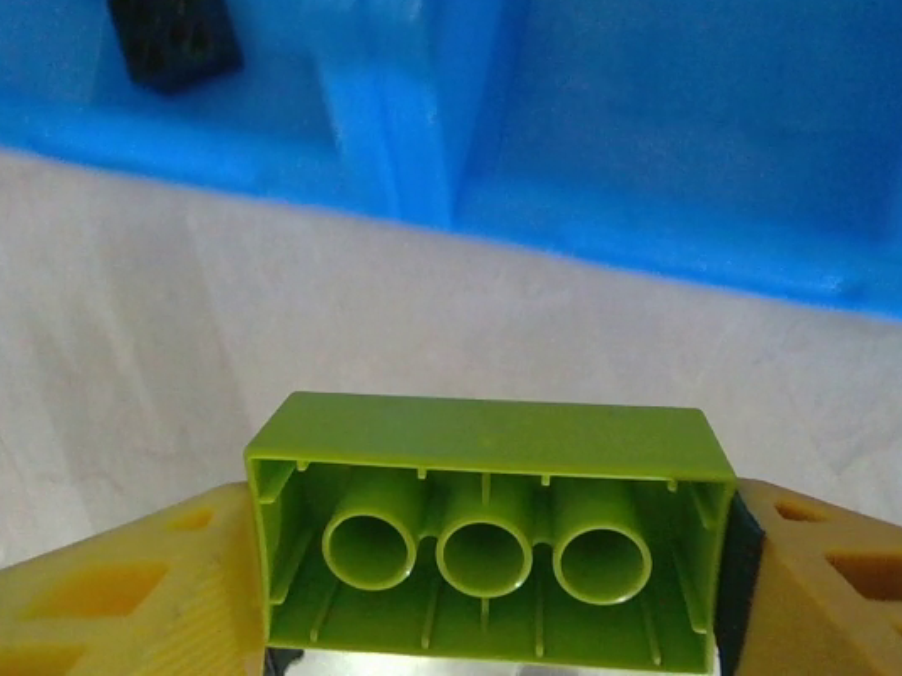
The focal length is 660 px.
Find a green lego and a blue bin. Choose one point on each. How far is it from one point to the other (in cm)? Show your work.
Green lego: pixel (548, 533), depth ~ 8.6 cm
Blue bin: pixel (747, 78), depth ~ 21.1 cm
Offset in the image plane ~ 12.3 cm
Depth offset = 21.1 - 8.6 = 12.5 cm
Straight-line distance = sqrt(offset in the image plane**2 + depth offset**2) = sqrt(12.3**2 + 12.5**2) = 17.5 cm
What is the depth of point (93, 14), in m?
0.229
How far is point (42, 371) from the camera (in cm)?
24.7
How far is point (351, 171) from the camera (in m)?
0.155
